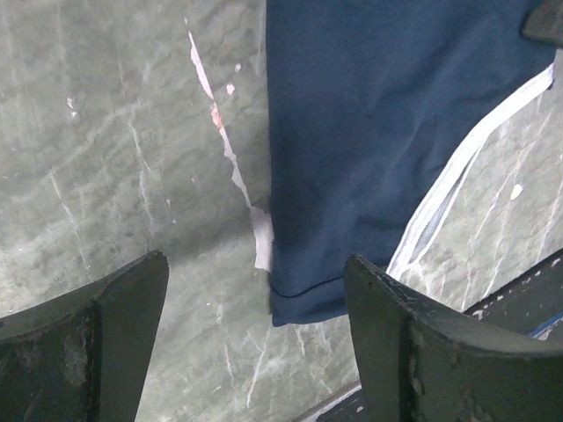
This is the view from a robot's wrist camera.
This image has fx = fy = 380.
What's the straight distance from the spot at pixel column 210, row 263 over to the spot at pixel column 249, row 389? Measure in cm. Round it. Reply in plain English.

Going straight from the spot at pixel column 210, row 263 to the spot at pixel column 249, row 389 covers 8 cm.

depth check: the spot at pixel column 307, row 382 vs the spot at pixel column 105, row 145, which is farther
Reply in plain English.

Depth comparison of the spot at pixel column 307, row 382 and the spot at pixel column 105, row 145: the farther is the spot at pixel column 307, row 382.

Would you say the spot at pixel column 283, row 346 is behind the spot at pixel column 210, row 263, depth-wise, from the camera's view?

Yes

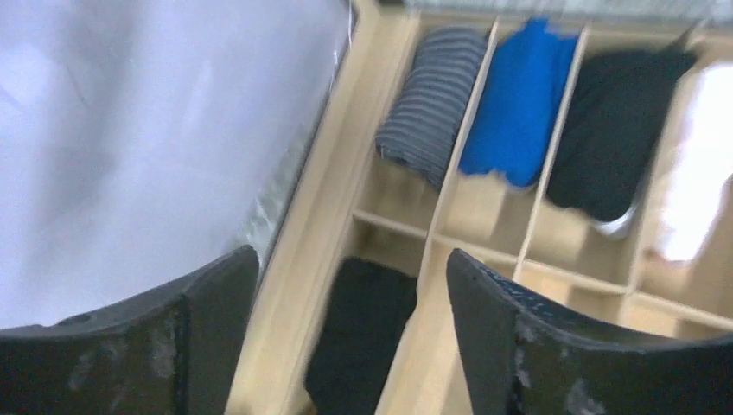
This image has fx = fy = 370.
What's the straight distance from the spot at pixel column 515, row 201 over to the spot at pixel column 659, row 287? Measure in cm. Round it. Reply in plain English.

Going straight from the spot at pixel column 515, row 201 to the spot at pixel column 659, row 287 covers 10 cm.

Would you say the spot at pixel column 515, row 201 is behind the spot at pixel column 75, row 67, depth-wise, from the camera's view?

Yes

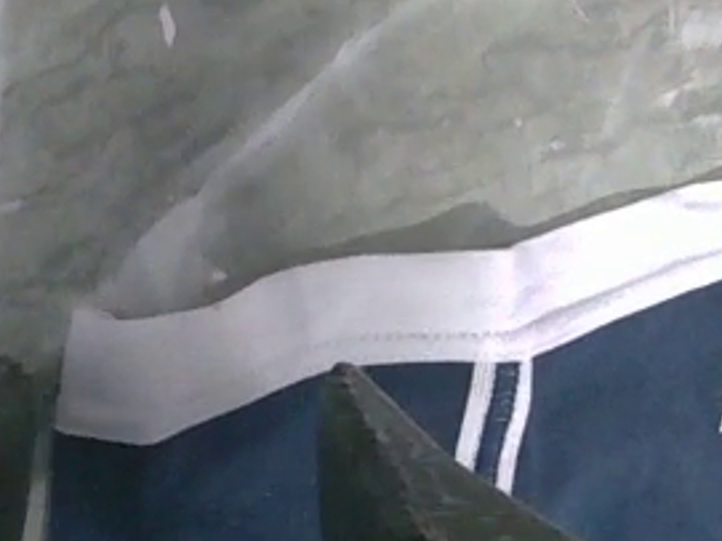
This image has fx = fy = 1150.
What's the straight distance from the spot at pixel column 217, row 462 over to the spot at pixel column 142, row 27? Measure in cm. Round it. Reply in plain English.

Going straight from the spot at pixel column 217, row 462 to the spot at pixel column 142, row 27 covers 6 cm.

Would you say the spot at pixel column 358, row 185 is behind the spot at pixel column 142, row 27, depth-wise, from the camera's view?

Yes

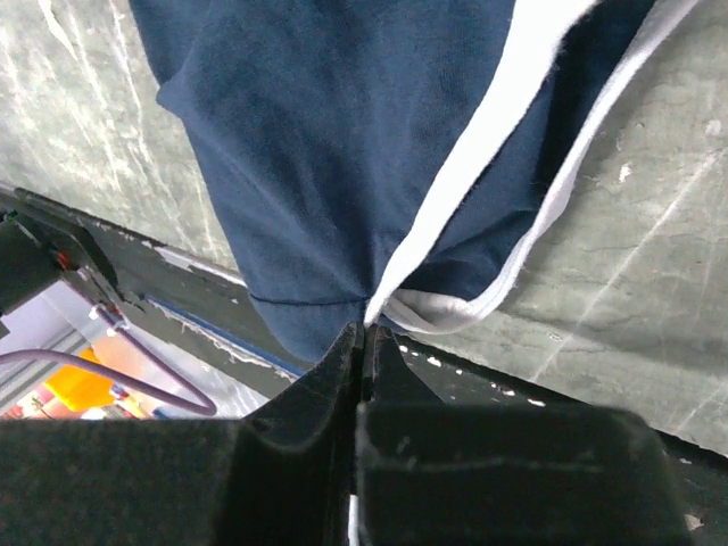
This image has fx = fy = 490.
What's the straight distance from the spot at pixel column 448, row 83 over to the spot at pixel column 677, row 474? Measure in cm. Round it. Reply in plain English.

Going straight from the spot at pixel column 448, row 83 to the spot at pixel column 677, row 474 covers 13 cm.

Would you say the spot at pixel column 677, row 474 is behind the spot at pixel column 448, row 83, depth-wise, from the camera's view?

Yes

